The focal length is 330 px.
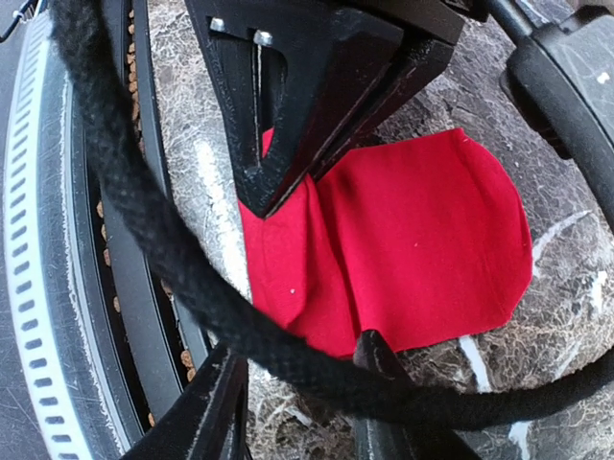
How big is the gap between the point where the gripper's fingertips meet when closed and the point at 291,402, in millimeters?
52

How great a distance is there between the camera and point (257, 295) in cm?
11.1

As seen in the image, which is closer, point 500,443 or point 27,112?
point 500,443

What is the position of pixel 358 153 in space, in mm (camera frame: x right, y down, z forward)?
(24, -30, 125)

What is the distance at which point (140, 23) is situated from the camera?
0.549 ft

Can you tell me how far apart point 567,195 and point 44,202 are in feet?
0.877

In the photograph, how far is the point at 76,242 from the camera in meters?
0.140

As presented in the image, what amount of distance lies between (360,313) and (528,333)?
74 mm

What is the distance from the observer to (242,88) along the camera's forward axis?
92mm

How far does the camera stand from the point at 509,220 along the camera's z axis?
4.37 inches

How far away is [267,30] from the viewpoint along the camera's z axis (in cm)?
6.1

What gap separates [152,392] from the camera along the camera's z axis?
0.407 feet

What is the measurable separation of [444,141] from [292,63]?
86 mm

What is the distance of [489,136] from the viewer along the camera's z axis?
125 millimetres

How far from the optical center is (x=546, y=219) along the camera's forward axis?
0.377ft

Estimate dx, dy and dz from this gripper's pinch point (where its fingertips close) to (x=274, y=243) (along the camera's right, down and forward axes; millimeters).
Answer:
(-9, -26, 30)

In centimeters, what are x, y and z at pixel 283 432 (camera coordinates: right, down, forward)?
(-0.6, 8.1, 11.5)

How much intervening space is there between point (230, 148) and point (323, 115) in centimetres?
4.3

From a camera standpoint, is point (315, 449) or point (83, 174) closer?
point (315, 449)

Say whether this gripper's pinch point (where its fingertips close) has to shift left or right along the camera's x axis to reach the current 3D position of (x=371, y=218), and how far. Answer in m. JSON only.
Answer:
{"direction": "right", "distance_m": 0.027}

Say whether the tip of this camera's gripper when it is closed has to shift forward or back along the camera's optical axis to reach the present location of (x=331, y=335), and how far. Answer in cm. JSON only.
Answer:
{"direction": "forward", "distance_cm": 2.6}

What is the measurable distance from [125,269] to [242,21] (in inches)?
4.61

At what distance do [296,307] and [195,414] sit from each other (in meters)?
0.061

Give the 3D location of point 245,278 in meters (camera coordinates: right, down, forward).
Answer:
(-0.021, 0.019, 0.128)

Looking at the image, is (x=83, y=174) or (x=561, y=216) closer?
(x=561, y=216)
